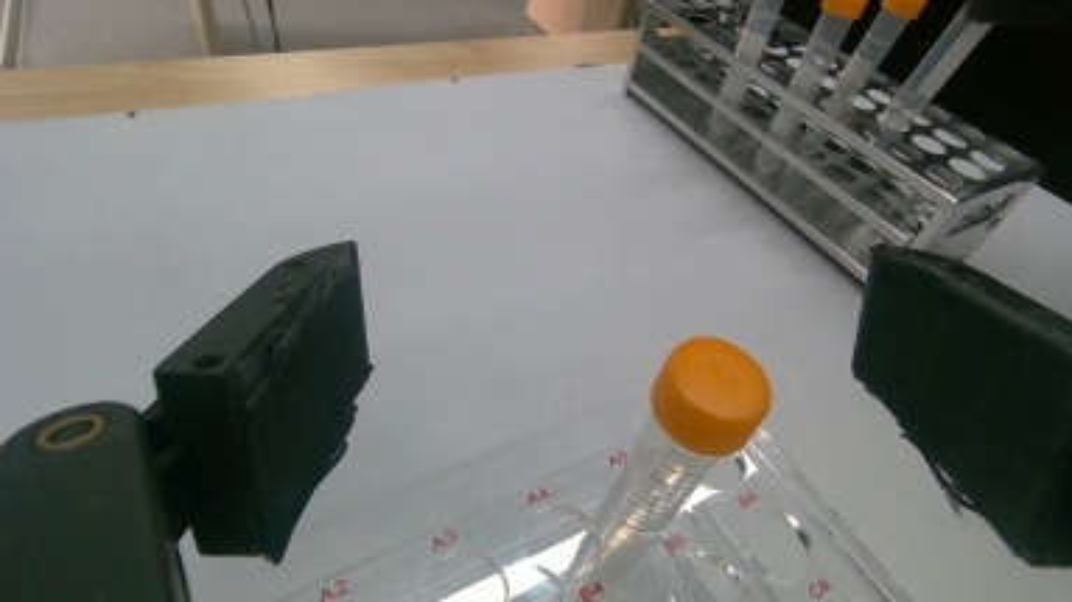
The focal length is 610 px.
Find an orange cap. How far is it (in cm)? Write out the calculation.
Position in the image: (712, 390)
Edge pixels: (665, 366), (756, 427)
Size in the image = sqrt((756 - 665)^2 + (427 - 366)^2) = 110 px
Actual size: about 2.0 cm
Depth = focal length * actual size / size in the image = 610 * 2.0 / 110 = 11.1 cm
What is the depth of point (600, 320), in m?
0.291
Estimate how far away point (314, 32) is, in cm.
195.7
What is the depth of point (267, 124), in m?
0.358
